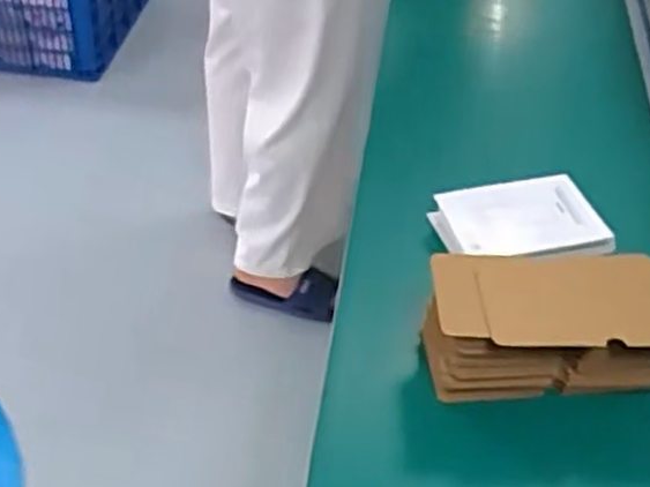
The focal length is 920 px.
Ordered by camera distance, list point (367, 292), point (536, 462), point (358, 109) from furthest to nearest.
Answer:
point (358, 109)
point (367, 292)
point (536, 462)

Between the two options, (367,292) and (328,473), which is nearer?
(328,473)

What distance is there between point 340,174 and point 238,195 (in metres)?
0.221

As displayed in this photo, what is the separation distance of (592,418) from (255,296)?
118.5 cm

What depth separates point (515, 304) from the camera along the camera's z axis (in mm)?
658

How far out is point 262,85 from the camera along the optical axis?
159.6cm

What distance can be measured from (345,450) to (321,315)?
44.35 inches

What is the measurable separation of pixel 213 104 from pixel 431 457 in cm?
120.6

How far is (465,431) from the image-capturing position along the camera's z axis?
67.5 cm

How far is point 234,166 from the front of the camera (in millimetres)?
1730

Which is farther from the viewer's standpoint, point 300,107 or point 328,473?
point 300,107

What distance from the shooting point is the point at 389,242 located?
0.839 m

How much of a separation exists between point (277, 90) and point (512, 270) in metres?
0.970

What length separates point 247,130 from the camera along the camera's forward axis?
65.37 inches

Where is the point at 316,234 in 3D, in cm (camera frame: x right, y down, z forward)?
(-1.5, -1.6, 171.2)

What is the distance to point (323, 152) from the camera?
5.266 ft

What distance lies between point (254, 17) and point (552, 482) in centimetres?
111.5

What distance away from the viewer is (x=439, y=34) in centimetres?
144.4

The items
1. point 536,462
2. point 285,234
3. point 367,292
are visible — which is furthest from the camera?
point 285,234

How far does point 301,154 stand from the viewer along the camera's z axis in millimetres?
1618

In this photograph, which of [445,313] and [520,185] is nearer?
[445,313]

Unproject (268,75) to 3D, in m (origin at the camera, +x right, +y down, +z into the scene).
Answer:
(-0.097, -0.287, 1.581)

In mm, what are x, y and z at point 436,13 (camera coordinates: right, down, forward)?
(171, -351, 1403)
